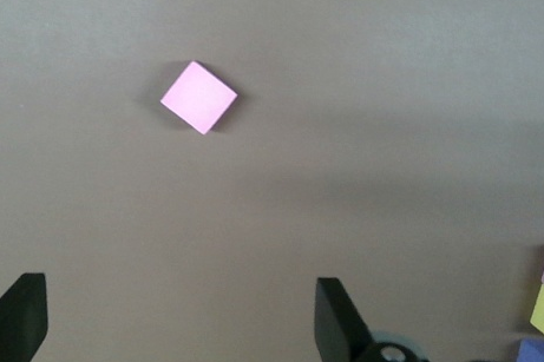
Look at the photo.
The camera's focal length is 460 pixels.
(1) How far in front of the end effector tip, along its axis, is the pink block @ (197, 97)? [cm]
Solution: 36.2 cm
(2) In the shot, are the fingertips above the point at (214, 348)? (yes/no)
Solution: Yes
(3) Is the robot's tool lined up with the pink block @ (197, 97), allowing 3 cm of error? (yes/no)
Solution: No
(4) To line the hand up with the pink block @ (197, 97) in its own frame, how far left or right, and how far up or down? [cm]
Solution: 0.5 cm left and 6.7 cm up
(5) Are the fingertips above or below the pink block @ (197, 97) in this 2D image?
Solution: Below
